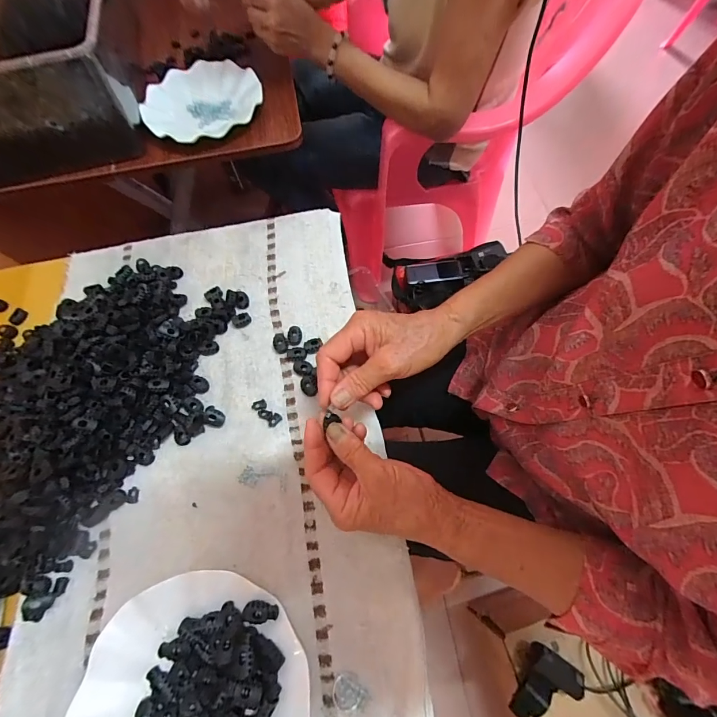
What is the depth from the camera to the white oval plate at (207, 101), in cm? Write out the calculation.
Edge pixels: (141, 121), (260, 81)
True size parallel to the image plane ~ 19.4 cm
Size in the image = sqrt((260 - 141)**2 + (121 - 81)**2) = 126 px
Focal length ~ 370 px
Depth = focal length * true size / size in the image = 370 * 19.4 / 126 = 57.0 cm
